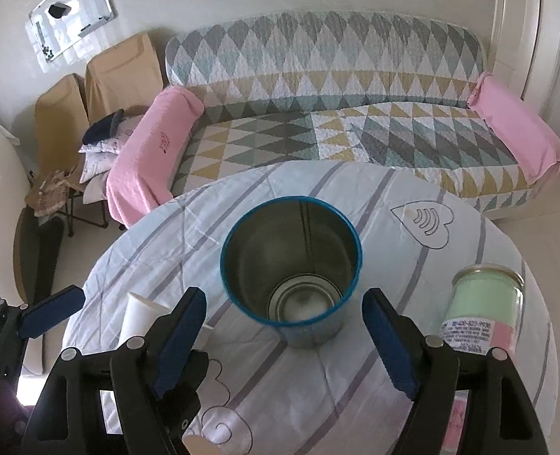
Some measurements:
Judge whether the spot at x=106, y=70 lies more than 210 centimetres away from the camera. Return a boolean. false
Guess how far the spot at x=280, y=172 is from the lens. Use centimeters. Digits only. 29.6
Can you estimate how far the spot at x=419, y=227 is from the spot at x=405, y=354, in centimeters? Digits only. 19.1
Looking at this photo, what's the depth of the spot at x=405, y=354, in centimeters? Digits only. 6.7
76 centimetres — is the spot at x=91, y=117 closer than that to the camera? Return a boolean. false
is the spot at x=373, y=303 more distant from the lens than the spot at x=419, y=227
Return a boolean. false
